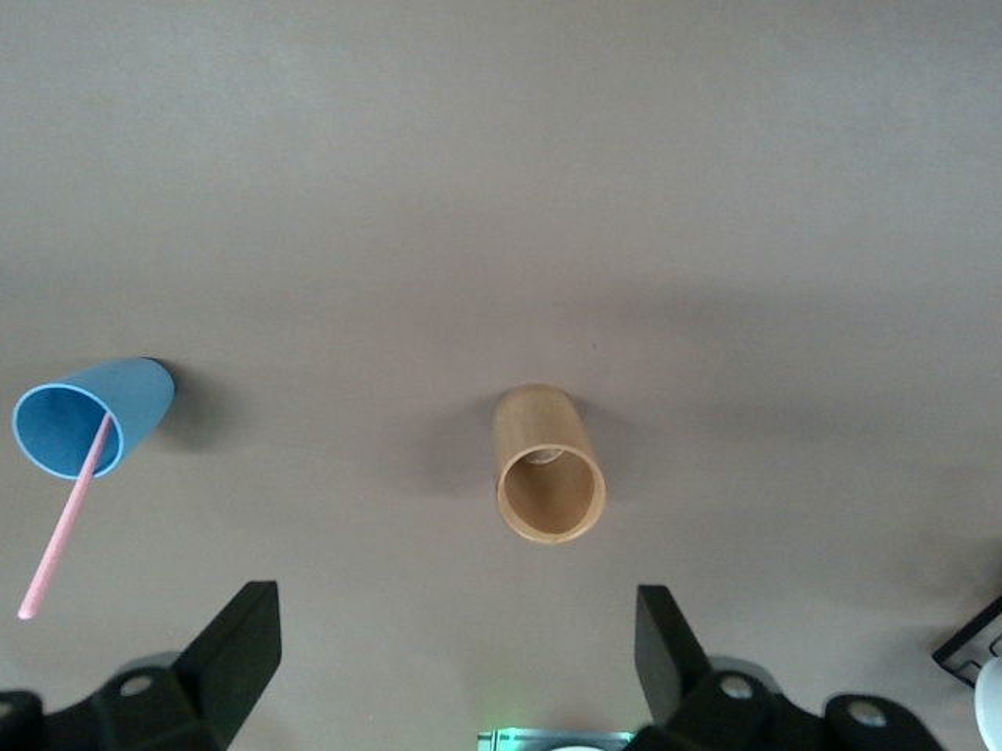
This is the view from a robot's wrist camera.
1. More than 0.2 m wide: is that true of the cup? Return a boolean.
false
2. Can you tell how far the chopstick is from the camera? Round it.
0.43 m
